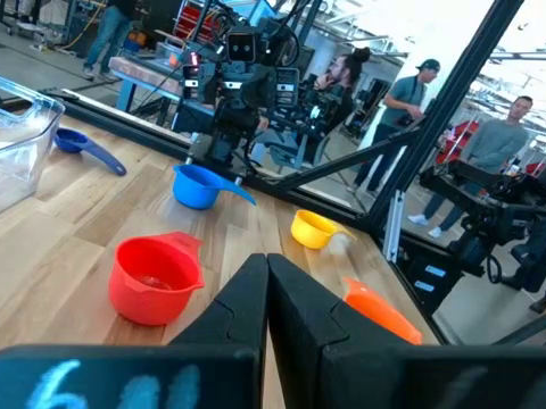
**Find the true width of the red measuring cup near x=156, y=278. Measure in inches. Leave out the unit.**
3.2

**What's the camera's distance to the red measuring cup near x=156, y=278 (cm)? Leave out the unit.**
36.4

